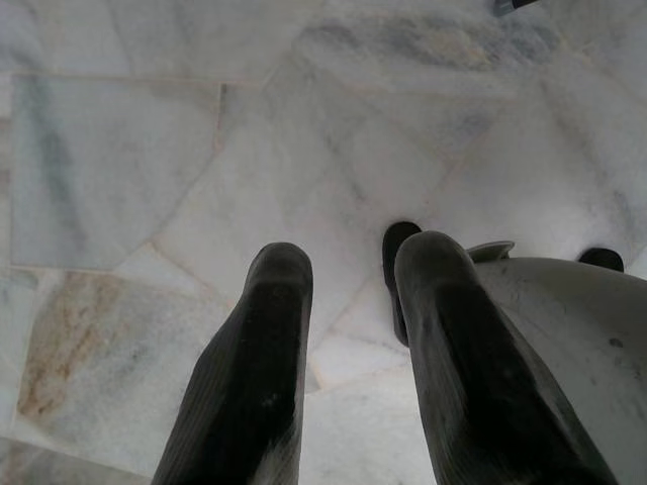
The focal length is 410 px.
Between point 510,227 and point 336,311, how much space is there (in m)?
0.299

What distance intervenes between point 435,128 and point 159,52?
46.2 cm

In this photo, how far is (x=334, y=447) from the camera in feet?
2.180

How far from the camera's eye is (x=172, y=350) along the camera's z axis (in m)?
0.675

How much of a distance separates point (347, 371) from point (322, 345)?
0.188 ft

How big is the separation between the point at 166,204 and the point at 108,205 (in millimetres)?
98

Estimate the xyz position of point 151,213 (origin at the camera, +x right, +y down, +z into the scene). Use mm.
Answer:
(-284, -44, 667)

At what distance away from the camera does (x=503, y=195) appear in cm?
63.3

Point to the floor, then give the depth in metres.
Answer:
[130,153], 0.667 metres

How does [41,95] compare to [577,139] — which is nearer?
[577,139]

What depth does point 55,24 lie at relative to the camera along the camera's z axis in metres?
0.681

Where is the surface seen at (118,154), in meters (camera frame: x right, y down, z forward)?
(-0.338, -0.141, 0.669)

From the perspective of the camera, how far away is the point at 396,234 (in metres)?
0.630

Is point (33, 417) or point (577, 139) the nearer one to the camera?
point (577, 139)

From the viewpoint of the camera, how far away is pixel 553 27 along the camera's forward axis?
630mm

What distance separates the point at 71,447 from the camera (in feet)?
2.274

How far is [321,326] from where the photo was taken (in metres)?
0.655
